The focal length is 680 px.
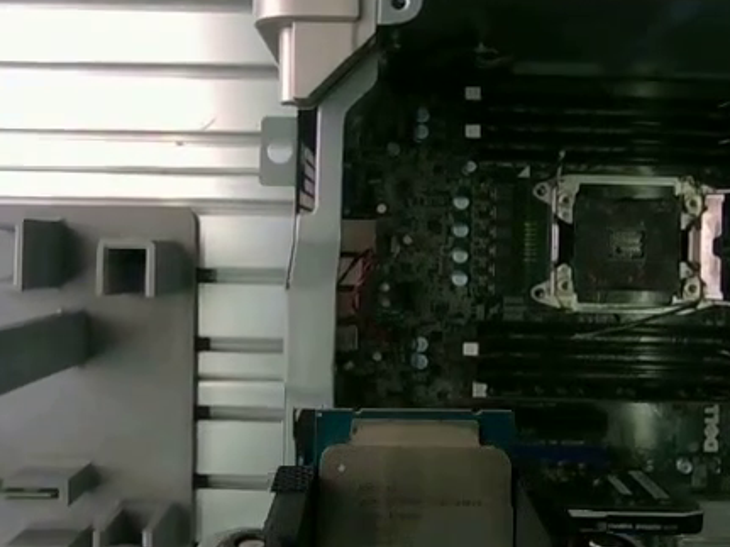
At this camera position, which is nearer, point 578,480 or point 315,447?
point 315,447

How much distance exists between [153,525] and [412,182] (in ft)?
0.751

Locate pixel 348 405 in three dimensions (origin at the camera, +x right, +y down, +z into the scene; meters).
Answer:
(-0.009, 0.070, 0.366)

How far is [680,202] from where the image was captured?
0.361m

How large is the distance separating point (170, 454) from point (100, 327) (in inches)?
3.26

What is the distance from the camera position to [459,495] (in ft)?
0.495

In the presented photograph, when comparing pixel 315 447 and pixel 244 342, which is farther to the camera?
pixel 244 342

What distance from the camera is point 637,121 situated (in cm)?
36.1

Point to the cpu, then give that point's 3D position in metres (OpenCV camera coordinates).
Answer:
[405, 529], at (0.009, 0.056, 0.151)

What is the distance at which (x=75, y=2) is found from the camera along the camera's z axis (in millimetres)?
387

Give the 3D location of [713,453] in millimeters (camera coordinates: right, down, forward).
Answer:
(192, 99, 372)

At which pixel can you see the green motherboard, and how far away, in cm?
(478,342), 36.8 cm

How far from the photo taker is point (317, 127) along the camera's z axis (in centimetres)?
23.4

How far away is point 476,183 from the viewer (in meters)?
0.365

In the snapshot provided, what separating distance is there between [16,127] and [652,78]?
1.195 ft

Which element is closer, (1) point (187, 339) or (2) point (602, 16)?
(2) point (602, 16)

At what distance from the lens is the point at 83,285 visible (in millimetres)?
387

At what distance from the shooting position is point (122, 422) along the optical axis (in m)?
0.390

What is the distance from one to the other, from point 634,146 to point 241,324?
0.795ft
